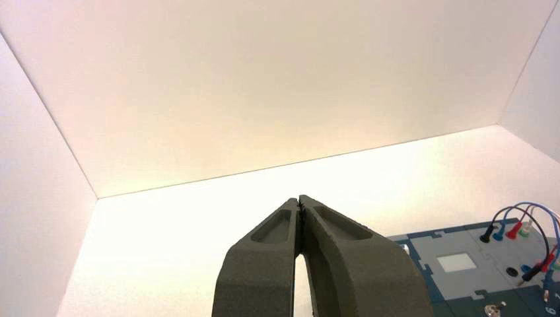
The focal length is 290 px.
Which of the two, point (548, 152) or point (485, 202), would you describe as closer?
point (485, 202)

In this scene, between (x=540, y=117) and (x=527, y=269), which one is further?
(x=540, y=117)

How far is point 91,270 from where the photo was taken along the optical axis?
1.701ft

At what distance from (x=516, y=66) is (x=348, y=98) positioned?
0.47 metres

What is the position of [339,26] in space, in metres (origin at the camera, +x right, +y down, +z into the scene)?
(0.119, -0.263, 0.560)

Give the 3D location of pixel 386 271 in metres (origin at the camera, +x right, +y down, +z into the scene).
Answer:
(0.027, 0.028, 0.072)

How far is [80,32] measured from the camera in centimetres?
46.5

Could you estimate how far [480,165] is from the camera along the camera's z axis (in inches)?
27.69

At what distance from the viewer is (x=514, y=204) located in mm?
602

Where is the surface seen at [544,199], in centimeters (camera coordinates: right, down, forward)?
(57.2, 8.5, 61.1)

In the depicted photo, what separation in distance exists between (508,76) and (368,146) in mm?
405

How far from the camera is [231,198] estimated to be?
0.65 meters

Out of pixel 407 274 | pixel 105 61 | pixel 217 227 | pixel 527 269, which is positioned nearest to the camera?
pixel 407 274

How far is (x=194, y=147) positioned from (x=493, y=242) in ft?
1.90

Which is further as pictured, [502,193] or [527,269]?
[502,193]

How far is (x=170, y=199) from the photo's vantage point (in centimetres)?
65.1

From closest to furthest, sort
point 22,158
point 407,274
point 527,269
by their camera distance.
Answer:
1. point 407,274
2. point 527,269
3. point 22,158

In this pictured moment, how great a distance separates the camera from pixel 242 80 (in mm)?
578

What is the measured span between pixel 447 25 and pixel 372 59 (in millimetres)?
178

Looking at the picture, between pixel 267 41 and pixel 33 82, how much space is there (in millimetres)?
418

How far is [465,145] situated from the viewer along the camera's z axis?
0.77 metres

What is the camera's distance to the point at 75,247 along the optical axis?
1.775ft

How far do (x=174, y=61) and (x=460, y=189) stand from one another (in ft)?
2.17
